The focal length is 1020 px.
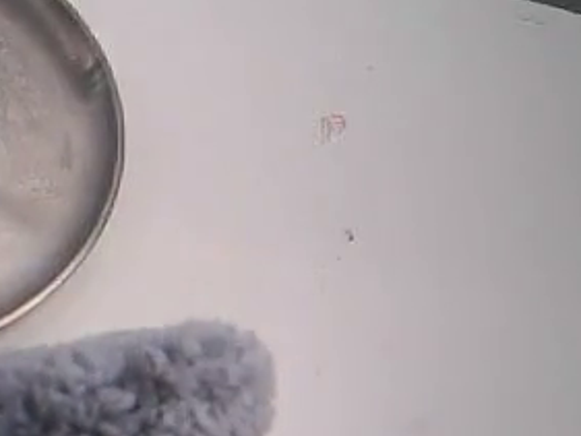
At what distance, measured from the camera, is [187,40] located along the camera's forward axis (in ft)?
1.994

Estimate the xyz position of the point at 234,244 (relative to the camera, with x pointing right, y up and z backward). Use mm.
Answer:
(-30, -14, -549)

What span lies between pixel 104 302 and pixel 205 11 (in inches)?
8.18

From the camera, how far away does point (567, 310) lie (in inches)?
23.60

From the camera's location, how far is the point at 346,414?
20.54 inches

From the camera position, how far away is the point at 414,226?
59.4 cm

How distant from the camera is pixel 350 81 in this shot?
63.2 cm

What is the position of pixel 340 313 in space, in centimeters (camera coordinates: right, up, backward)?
(2.6, -5.1, -55.0)

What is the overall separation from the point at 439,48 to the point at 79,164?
0.832 feet

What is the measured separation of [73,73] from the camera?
56.0 centimetres

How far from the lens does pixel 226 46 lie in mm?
614

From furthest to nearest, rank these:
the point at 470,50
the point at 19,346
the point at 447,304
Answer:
the point at 470,50, the point at 447,304, the point at 19,346

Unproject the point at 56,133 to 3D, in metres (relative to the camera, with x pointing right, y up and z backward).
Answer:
(-0.125, 0.046, -0.541)

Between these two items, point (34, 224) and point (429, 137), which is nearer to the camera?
point (34, 224)

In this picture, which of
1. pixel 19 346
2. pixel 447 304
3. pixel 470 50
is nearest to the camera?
pixel 19 346

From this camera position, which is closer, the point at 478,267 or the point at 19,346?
the point at 19,346

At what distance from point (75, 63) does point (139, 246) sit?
11.3 cm

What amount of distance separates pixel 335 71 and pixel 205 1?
8.9 centimetres

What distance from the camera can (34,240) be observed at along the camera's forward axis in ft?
1.660

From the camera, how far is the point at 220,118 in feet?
1.928

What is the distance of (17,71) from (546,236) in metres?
0.317

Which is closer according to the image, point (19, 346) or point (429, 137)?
point (19, 346)
